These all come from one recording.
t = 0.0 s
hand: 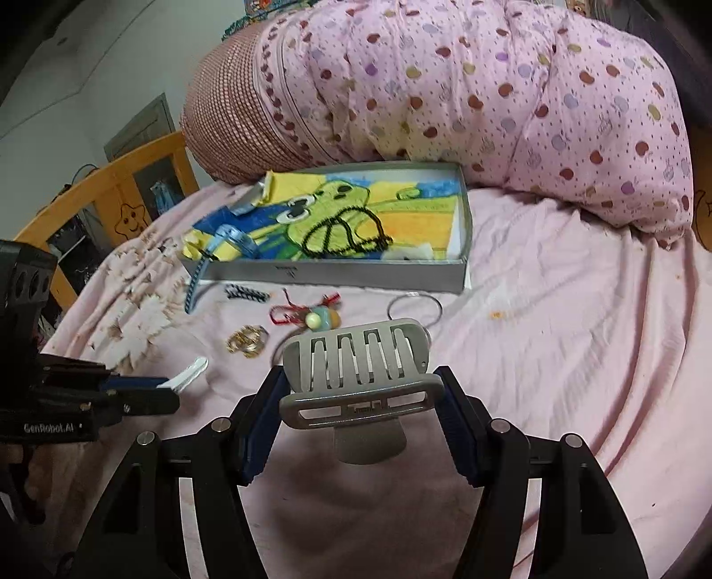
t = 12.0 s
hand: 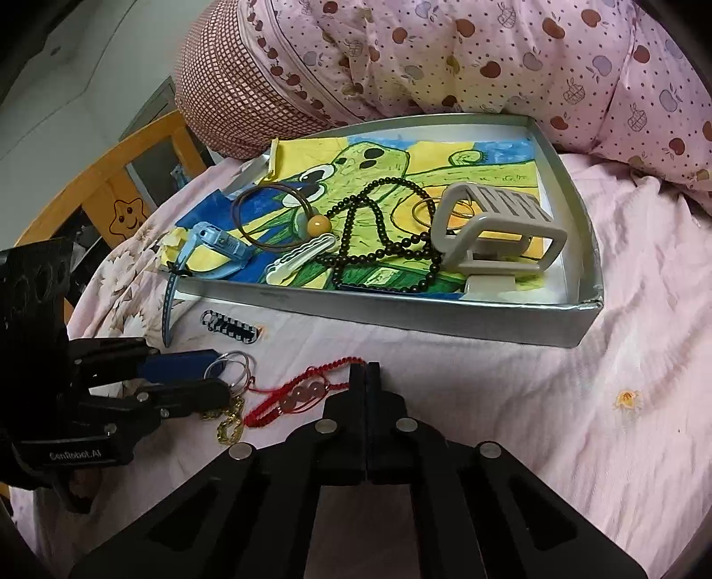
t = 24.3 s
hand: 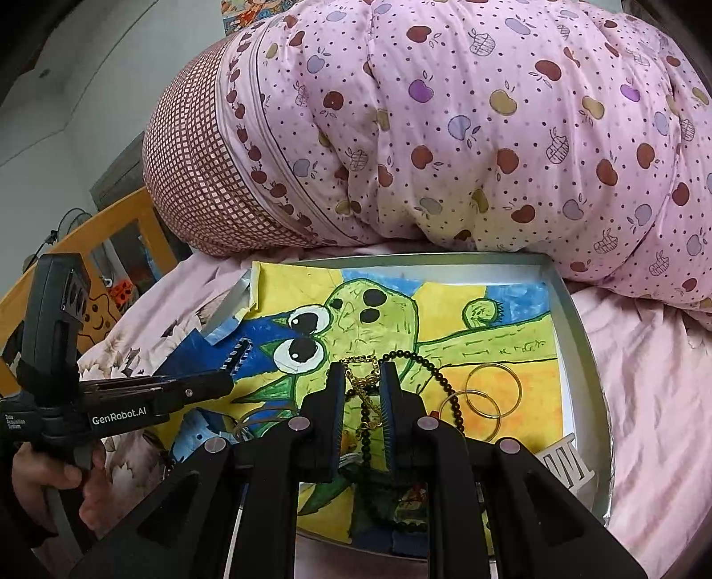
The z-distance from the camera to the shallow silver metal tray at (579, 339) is 15.3 centimetres.
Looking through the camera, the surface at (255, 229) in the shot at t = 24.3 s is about 32.3 centimetres away.
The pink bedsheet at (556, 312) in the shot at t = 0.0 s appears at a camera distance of 17.5 centimetres.
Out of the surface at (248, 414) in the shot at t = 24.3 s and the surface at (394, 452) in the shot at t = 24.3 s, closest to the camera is the surface at (394, 452) in the shot at t = 24.3 s.
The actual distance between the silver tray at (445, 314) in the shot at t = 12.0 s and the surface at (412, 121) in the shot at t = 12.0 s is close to 25.5 centimetres.
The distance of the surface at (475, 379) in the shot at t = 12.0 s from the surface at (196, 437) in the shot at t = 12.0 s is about 15.3 centimetres.
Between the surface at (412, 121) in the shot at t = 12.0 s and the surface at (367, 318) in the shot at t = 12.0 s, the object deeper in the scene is the surface at (412, 121) in the shot at t = 12.0 s.
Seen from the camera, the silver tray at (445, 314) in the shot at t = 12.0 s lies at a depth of 11.1 centimetres.
